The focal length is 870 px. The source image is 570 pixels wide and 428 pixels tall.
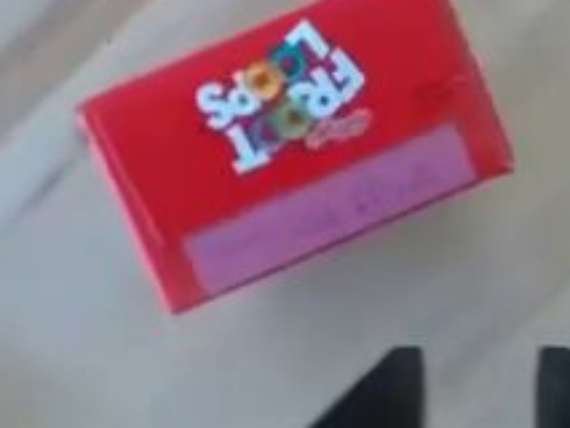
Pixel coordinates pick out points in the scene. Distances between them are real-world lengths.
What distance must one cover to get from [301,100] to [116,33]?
141 mm

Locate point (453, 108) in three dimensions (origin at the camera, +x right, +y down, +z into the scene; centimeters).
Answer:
(3.1, -1.9, 15.5)

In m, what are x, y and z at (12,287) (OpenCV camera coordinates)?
(-0.084, 0.023, 0.287)

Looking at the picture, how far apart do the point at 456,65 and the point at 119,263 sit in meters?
0.160

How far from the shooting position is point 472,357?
0.278 meters

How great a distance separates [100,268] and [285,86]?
14.7 centimetres

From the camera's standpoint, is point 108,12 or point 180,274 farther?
point 108,12

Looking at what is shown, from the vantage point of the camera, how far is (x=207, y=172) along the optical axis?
15.9 cm

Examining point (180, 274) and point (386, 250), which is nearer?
point (180, 274)

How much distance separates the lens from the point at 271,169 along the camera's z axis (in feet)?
0.517

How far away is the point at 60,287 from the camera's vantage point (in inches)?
11.27

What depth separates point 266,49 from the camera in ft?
0.513

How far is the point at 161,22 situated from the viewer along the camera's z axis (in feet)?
0.918

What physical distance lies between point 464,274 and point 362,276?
33 millimetres

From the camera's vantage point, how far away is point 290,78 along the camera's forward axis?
15.6cm

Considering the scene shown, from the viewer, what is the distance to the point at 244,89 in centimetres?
15.7

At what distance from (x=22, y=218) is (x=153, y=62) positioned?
64 millimetres

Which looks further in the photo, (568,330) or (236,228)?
(568,330)

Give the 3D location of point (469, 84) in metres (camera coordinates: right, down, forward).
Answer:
(0.034, -0.023, 0.155)

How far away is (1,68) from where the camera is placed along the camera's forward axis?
284mm

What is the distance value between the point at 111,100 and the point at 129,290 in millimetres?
133
